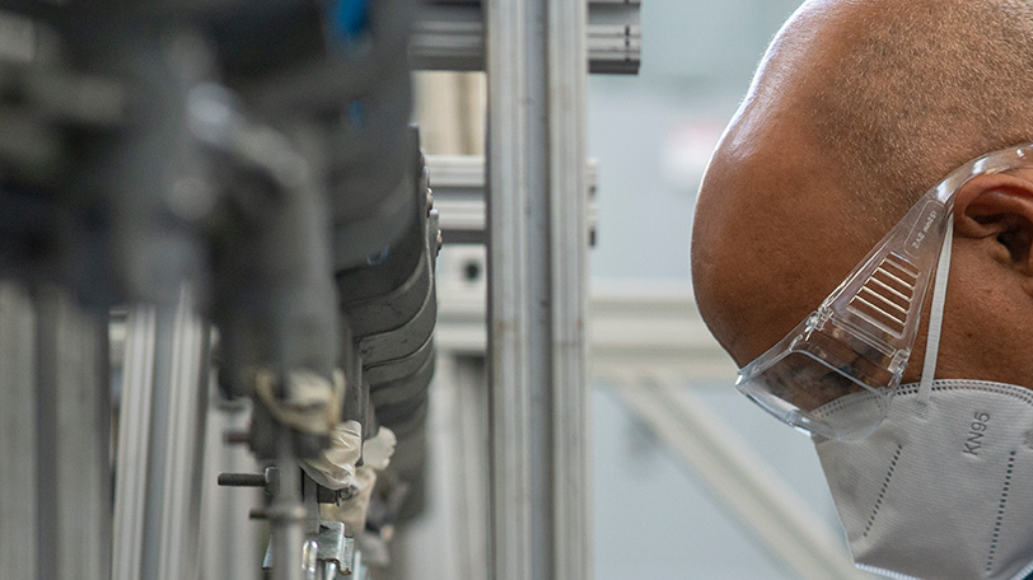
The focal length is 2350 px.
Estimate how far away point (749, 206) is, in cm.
91.4
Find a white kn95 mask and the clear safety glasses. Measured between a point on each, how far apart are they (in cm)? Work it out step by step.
White kn95 mask: pixel (958, 469), depth ≈ 96.2 cm
Clear safety glasses: pixel (873, 316), depth ≈ 91.2 cm
Gap across the image ≈ 6.7 cm
Depth gap = 96.2 - 91.2 = 5.0 cm
Distance = √(gap across the image² + depth gap²) = √(6.7² + 5.0²) = 8.4 cm
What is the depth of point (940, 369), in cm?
93.3
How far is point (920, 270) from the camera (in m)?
0.91
